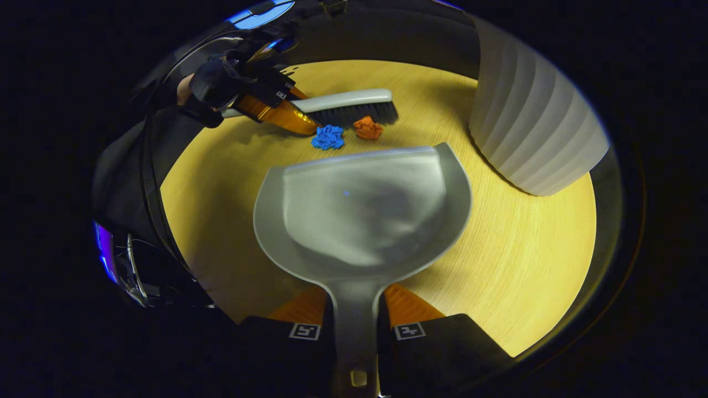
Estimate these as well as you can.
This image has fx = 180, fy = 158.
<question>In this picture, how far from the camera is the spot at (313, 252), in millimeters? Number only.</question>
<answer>158</answer>
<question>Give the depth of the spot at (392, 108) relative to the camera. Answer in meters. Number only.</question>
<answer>0.19</answer>
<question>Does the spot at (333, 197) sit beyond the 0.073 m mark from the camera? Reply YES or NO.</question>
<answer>YES</answer>
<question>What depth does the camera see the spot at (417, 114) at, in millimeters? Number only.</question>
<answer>227</answer>
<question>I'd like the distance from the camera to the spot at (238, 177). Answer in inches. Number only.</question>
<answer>9</answer>
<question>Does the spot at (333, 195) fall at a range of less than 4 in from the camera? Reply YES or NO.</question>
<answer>NO</answer>
